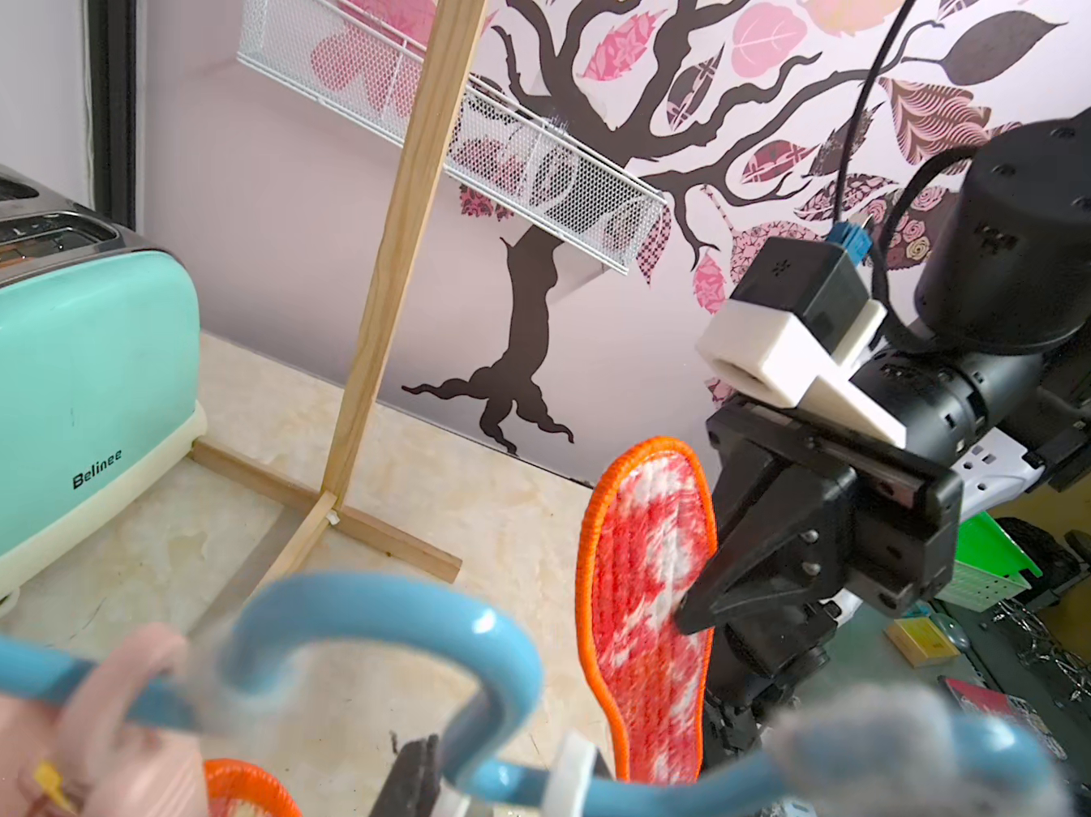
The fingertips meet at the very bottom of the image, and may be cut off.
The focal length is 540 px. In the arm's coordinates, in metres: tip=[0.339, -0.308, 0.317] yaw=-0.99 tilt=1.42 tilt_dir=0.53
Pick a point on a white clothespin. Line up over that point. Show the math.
White clothespin: pixel (568, 791)
Going straight down, the gripper lands: below the picture
Offset right in the picture ≈ 0.006 m
Offset up in the picture ≈ -0.010 m (as if seen from straight overhead; perspective puts the point's pixel above the landing spot)
Picture right, in the arm's axes = (cos(yaw), sin(yaw)) = (cos(-0.99), sin(-0.99)) = (0.549, -0.836)
Picture up, in the arm's axes = (-sin(yaw), cos(yaw)) = (0.836, 0.549)
Move = offset right · picture right + offset up · picture up = 0.006 · (0.549, -0.836) + (-0.010) · (0.836, 0.549) = (-0.005, -0.011) m
Target = tip + move = (0.339, -0.308) + (-0.005, -0.011) = (0.334, -0.319) m
Length of the move = √((-0.005)² + (-0.011)²) = 0.012 m
Lined up before moving (within 0.02 m)? 0.012 < 0.02, so yes
